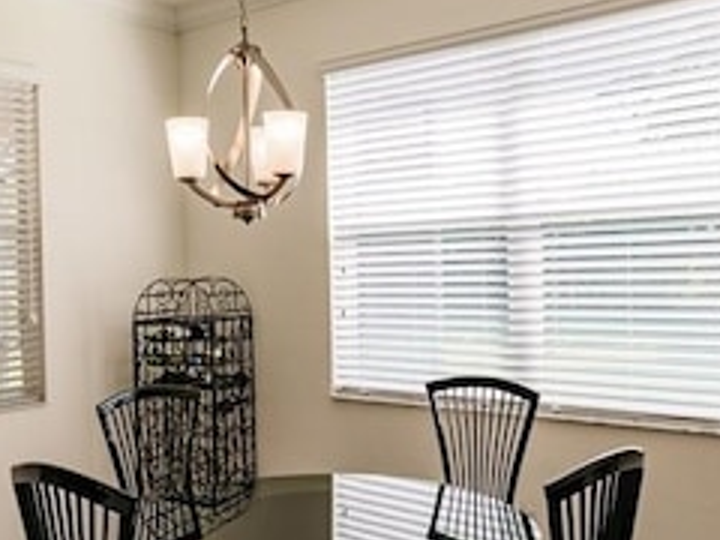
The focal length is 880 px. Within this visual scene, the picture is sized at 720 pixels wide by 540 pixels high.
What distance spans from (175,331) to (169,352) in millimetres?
113

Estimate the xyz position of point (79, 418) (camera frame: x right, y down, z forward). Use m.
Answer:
(-1.36, 0.72, 4.17)

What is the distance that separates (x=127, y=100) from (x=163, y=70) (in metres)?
0.32

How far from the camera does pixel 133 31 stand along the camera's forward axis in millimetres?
4490

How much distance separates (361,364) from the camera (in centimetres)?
410

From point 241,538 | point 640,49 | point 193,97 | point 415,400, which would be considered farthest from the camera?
point 193,97

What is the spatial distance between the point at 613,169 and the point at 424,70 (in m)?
0.97

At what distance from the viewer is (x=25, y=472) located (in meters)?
1.62

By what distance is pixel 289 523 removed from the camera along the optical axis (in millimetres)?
2454

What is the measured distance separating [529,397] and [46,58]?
270 centimetres

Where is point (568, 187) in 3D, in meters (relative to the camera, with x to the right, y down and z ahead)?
(0.78, -0.31, 3.45)

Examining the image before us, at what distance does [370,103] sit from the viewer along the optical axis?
4040 mm

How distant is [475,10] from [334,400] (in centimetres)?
183

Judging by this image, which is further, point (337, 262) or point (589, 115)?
point (337, 262)

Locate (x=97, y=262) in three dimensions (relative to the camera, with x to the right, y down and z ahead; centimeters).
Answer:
(-130, -4, 427)

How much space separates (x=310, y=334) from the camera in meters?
4.23

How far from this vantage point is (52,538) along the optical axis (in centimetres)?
161

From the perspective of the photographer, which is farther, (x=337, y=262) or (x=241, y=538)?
(x=337, y=262)

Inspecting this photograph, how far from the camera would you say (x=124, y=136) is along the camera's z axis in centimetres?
442

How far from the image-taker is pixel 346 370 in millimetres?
4142

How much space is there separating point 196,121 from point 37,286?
2.00 metres

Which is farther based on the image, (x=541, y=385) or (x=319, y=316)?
(x=319, y=316)

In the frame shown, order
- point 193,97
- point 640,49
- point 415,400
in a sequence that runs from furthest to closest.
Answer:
point 193,97 > point 415,400 > point 640,49
